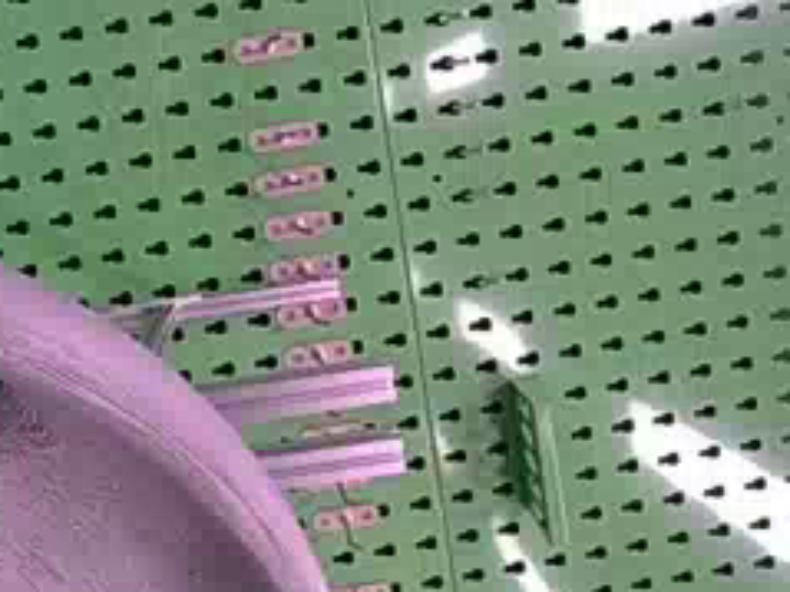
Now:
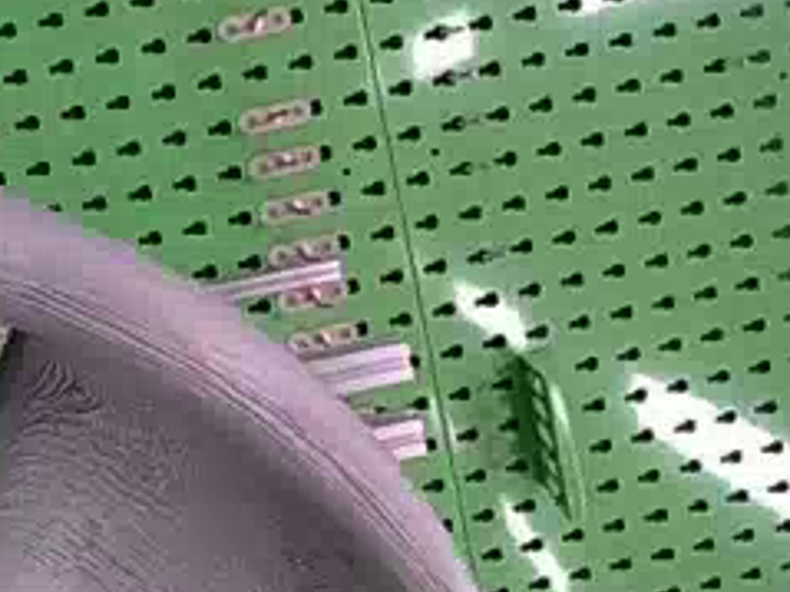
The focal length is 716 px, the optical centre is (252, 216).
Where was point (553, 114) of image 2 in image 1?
[553, 147]
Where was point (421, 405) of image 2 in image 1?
[412, 424]
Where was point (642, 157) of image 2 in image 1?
[639, 193]
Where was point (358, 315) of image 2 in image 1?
[354, 334]
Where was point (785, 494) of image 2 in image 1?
[765, 530]
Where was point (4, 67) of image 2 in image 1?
[25, 77]
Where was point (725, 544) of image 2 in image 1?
[704, 576]
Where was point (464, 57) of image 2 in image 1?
[469, 88]
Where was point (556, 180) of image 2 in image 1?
[555, 211]
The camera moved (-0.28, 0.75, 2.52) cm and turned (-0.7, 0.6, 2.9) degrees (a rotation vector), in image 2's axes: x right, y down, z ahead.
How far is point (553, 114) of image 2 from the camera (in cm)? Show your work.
Match in image 1: (553, 147)
Lens distortion: small
Corrected for the turn = (553, 147) rotated by (0.7, -0.6, -2.9) degrees = (541, 124)
Parallax in x = 541 - 553 = -12 px
Pixels from centre = 541 - 252 = 289 px
Depth = (focal length * move right - pixels from centre * move ahead) / parallax = (716 * (-0.28) - 289 * 2.52) / (-12) = (-200.48 - 728.28) / (-12) = -928.76 / (-12) = 77.4 cm
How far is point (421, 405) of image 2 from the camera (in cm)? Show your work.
Match in image 1: (412, 424)
Lens distortion: small
Corrected for the turn = (412, 424) rotated by (0.7, -0.6, -2.9) degrees = (414, 406)
Parallax in x = 414 - 421 = -7 px, too small to triangulate
Estimated depth ~ 81.6 cm
